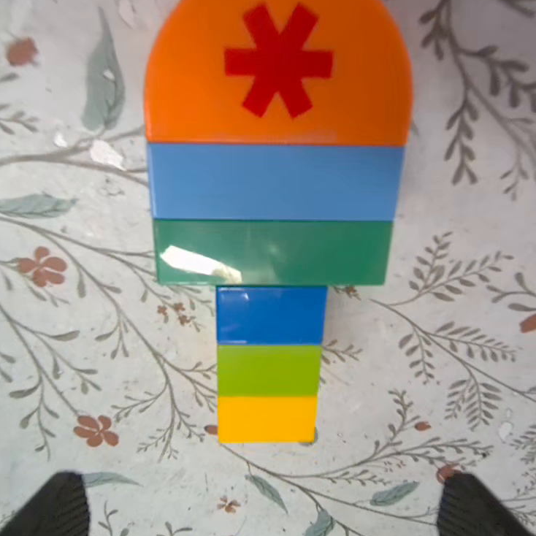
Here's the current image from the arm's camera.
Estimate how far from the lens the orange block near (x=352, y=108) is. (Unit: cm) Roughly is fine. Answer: 11 cm
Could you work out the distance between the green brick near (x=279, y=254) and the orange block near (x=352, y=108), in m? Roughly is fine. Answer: 0.04 m
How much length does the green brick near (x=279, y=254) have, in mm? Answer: 59 mm
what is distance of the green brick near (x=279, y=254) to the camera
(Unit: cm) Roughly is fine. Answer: 13 cm
